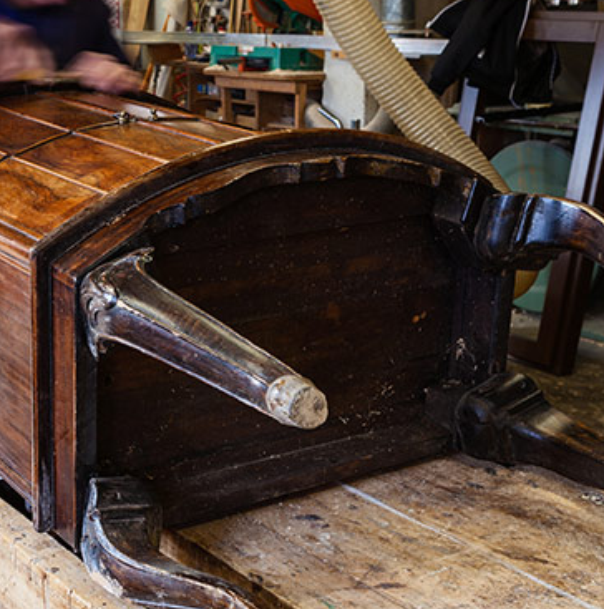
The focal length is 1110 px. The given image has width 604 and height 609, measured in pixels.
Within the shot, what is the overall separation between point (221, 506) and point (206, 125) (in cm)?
51

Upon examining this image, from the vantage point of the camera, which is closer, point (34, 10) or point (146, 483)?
point (146, 483)

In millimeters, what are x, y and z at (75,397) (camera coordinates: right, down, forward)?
(-227, 93, 1115)

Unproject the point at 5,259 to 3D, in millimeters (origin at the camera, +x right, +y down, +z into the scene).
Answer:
(-321, -49, 1208)

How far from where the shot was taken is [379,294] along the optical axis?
1.36 meters

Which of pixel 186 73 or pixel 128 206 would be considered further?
pixel 186 73

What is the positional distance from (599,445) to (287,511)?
1.30ft

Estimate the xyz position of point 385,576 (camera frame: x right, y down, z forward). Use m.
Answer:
(0.09, 0.28, 1.14)

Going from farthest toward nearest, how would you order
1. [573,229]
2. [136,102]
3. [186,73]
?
[186,73]
[136,102]
[573,229]

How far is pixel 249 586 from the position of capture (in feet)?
3.72

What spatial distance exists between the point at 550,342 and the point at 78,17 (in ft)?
8.07

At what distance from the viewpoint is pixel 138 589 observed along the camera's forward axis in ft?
3.48

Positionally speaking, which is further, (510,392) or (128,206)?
(510,392)

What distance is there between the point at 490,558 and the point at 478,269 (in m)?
0.39

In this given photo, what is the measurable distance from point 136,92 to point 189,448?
78 cm

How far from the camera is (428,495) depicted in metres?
1.33

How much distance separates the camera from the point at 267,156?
3.93ft

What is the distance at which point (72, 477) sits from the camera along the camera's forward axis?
1149 mm

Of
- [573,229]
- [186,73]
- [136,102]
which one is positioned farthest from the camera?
[186,73]

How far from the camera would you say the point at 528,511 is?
4.23 ft

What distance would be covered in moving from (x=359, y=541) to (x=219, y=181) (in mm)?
422

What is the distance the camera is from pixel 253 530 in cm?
125

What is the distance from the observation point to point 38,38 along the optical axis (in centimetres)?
191
